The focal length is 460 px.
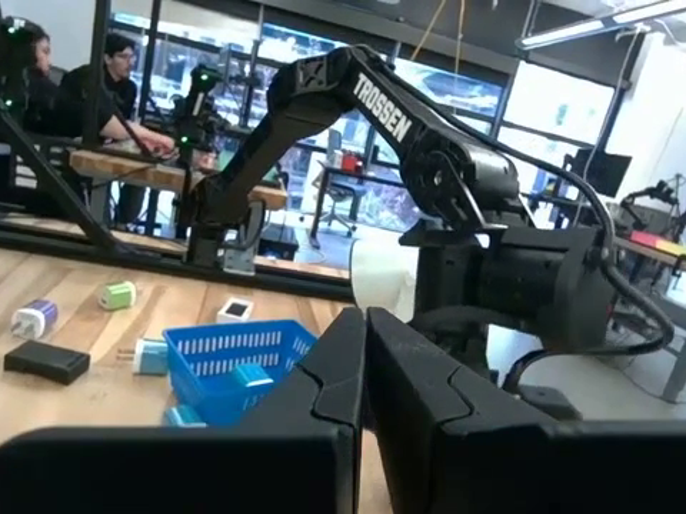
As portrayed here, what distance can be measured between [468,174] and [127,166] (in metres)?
1.541

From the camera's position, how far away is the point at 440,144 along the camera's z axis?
0.338 metres

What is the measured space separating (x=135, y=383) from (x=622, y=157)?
12.857 ft

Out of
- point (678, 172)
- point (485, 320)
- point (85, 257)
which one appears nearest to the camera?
point (485, 320)

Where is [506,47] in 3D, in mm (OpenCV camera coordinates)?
(1468, -1885, 4175)

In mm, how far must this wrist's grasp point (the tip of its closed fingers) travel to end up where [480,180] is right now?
242

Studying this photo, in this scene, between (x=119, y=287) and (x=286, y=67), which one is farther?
(x=119, y=287)

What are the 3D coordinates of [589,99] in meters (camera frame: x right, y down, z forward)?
(2.285, -1.468, 4.330)

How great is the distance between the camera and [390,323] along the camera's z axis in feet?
0.314

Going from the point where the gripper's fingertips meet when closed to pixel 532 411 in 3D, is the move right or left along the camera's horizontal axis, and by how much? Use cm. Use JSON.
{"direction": "right", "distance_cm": 1.7}

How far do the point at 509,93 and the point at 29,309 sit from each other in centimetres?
453.6

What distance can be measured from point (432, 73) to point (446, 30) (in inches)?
14.84

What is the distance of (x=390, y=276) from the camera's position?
0.616 m

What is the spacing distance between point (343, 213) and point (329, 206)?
5.88 inches

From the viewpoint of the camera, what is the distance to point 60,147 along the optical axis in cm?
162.6

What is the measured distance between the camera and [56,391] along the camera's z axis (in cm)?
39.7

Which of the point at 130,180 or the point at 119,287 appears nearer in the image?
the point at 119,287

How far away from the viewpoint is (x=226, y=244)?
747 millimetres

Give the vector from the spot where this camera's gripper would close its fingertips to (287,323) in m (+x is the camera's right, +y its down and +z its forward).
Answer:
(-0.069, 0.056, 0.407)

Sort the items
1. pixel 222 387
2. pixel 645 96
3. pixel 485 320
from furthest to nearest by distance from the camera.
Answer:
pixel 645 96, pixel 222 387, pixel 485 320

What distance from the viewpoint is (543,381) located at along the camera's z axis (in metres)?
2.595

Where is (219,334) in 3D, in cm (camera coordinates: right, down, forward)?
(-12.6, 7.9, 47.0)

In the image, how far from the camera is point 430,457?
0.063 meters

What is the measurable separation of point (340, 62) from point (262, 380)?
1.030 ft

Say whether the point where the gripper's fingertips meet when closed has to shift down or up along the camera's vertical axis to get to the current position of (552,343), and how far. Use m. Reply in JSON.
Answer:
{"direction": "down", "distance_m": 0.034}

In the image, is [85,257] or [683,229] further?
[683,229]

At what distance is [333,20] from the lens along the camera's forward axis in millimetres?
3856
